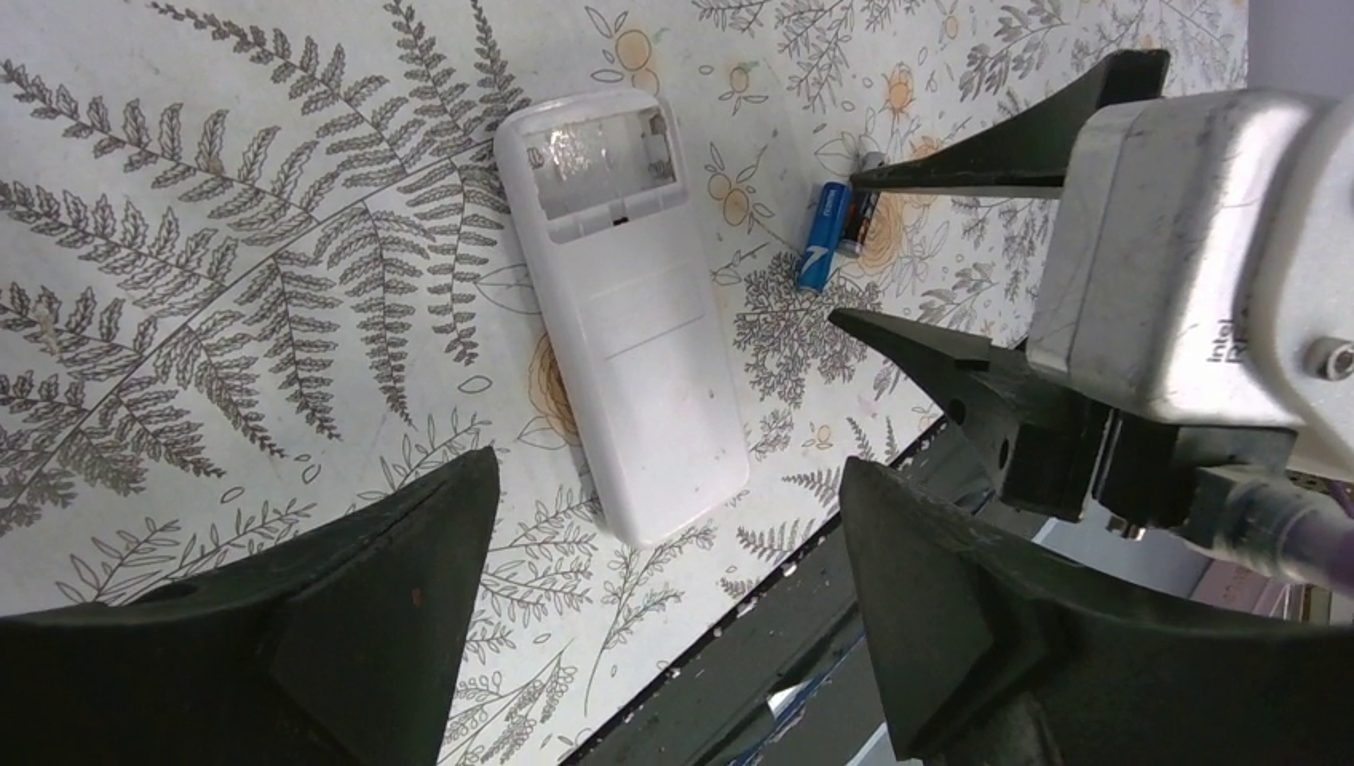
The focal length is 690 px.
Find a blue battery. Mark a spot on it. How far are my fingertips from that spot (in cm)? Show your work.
Where the fingertips would meet: at (670, 476), depth ≈ 14.9 cm
Blue battery: at (834, 200), depth ≈ 25.6 cm
Ahead = object depth - fingertip depth = 25.6 - 14.9 = 10.7 cm
Right of the fingertips ≈ 6.0 cm
Down from the fingertips ≈ -9.0 cm
Total distance = √(ahead² + right² + down²) = √(10.7² + 6.0² + (-9.0)²) = 15.2 cm
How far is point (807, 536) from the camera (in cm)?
28.8
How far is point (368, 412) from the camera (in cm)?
17.4
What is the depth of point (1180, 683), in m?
0.049
